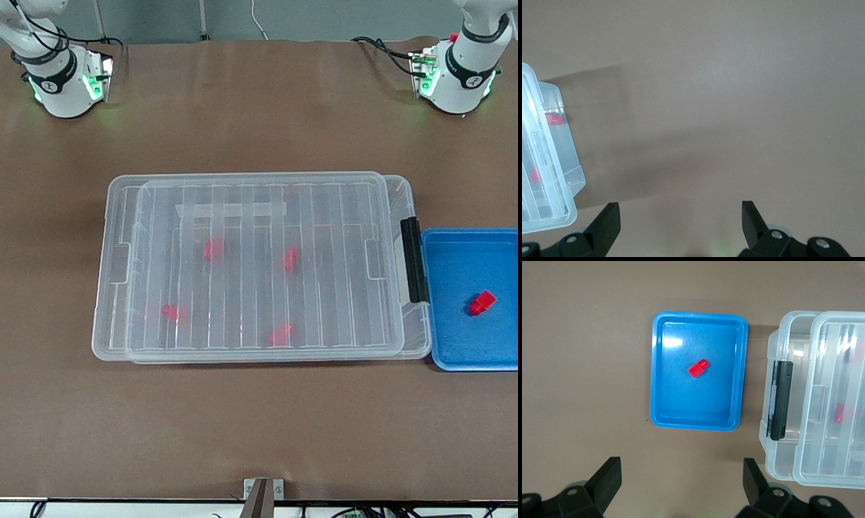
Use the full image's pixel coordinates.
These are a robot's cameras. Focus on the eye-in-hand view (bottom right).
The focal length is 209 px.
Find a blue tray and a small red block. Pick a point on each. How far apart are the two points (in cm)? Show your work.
Blue tray: at (657, 369), depth ≈ 61.5 cm
Small red block: at (699, 369), depth ≈ 60.1 cm
Gap across the image ≈ 12.2 cm
Depth gap = 61.5 − 60.1 = 1.4 cm
Distance = √(gap across the image² + depth gap²) = √(12.2² + 1.4²) = 12.3 cm
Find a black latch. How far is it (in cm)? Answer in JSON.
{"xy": [780, 400], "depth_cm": 45.4}
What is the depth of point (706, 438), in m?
0.656
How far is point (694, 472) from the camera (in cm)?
67.6
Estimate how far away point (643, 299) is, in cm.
59.5
